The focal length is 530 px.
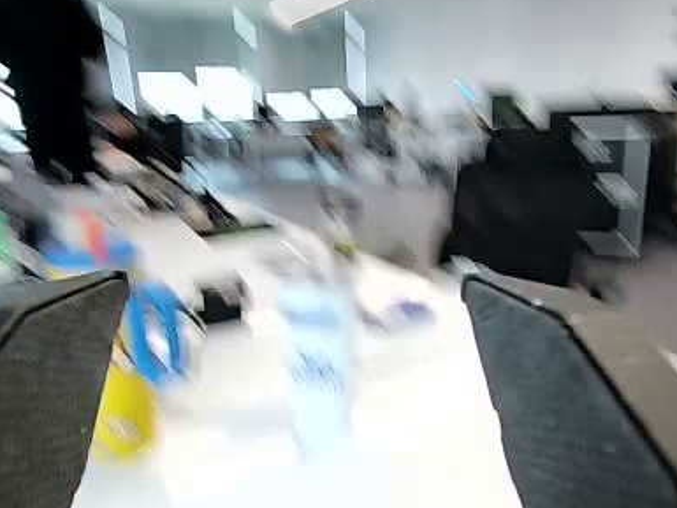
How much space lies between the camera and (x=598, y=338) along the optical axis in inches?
2.55

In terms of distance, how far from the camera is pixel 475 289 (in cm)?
9.2

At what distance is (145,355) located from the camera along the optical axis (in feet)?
1.55

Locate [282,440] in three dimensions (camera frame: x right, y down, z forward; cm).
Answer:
(-5.6, 18.4, 52.1)

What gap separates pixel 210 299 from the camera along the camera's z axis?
2.542 feet

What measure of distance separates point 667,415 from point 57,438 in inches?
2.89

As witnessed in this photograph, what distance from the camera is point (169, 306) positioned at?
17.53 inches

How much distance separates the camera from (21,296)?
71 mm

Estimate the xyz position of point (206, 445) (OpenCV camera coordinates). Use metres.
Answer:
(-0.128, 0.186, 0.508)

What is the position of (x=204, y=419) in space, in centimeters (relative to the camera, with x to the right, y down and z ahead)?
(-14.1, 17.5, 55.1)

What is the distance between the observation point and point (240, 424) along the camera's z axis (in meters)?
0.54

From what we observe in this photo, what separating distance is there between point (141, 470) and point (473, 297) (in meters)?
0.47

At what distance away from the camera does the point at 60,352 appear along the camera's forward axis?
2.86 inches

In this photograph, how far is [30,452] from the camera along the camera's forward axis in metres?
0.07

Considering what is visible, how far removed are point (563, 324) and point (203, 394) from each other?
581 mm
